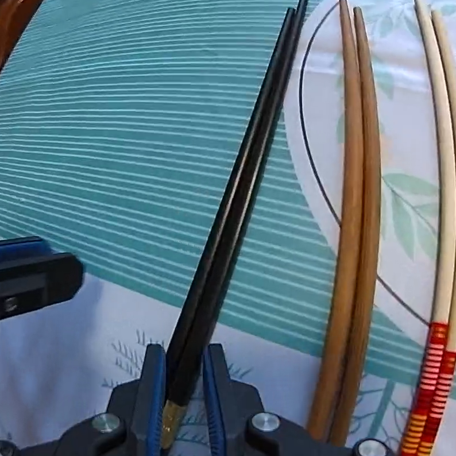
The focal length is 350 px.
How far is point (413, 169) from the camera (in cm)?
9.9
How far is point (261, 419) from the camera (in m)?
0.079
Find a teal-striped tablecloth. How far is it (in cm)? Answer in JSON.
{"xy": [95, 142], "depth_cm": 16.3}
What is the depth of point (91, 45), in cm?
18.0
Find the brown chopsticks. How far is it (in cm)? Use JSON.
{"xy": [355, 213], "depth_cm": 10.4}
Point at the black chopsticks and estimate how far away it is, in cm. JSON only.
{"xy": [240, 188], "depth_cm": 12.2}
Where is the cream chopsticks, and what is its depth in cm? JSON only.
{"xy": [451, 188], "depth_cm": 9.2}
